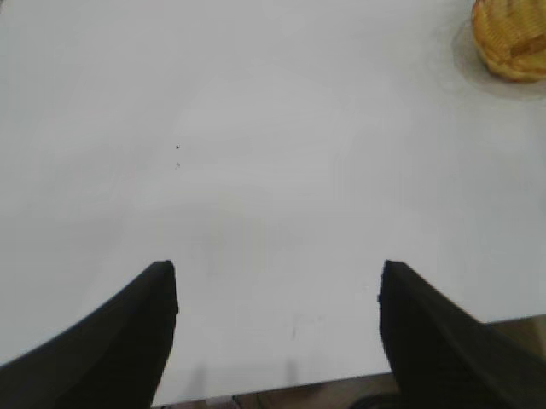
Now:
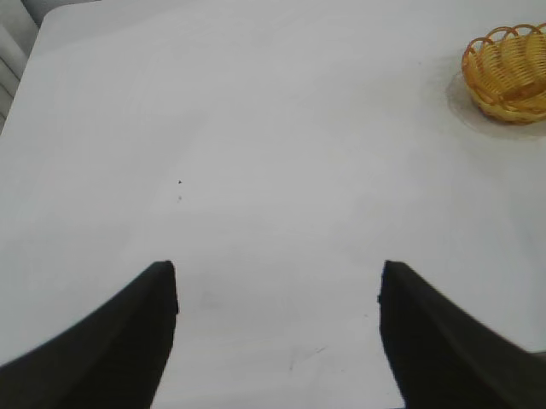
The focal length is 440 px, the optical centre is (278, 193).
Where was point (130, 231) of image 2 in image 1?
[128, 201]
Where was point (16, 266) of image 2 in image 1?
[16, 239]
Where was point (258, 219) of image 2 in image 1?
[257, 188]
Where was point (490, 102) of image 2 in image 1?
[498, 61]
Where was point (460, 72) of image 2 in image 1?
[467, 22]
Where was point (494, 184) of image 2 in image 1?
[495, 149]
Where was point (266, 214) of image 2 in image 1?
[265, 182]
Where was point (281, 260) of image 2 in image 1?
[282, 231]
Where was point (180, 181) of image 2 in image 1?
[176, 146]
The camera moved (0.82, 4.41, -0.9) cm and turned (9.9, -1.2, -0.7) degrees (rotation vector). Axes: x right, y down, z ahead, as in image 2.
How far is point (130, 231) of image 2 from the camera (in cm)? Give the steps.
In image 1: (128, 201)
Lens distortion: small
Corrected for the turn = (128, 201) rotated by (-9.9, 1.2, 0.7) degrees = (135, 276)
Shift in y = 276 - 231 = 45 px
Pixels from centre = 276 - 193 = 83 px
Depth = (focal length * move down - pixels from centre * move ahead) / shift = (440 * 4.41 - 83 * (-0.9)) / 45 = (1940.4 - (-74.7)) / 45 = 2015.1 / 45 = 44.8 cm
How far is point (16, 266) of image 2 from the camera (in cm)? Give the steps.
In image 1: (16, 239)
Lens distortion: small
Corrected for the turn = (16, 239) rotated by (-9.9, 1.2, 0.7) degrees = (19, 314)
Shift in y = 314 - 266 = 48 px
Pixels from centre = 314 - 193 = 121 px
Depth = (focal length * move down - pixels from centre * move ahead) / shift = (440 * 4.41 - 121 * (-0.9)) / 48 = (1940.4 - (-108.9)) / 48 = 2049.3 / 48 = 42.7 cm
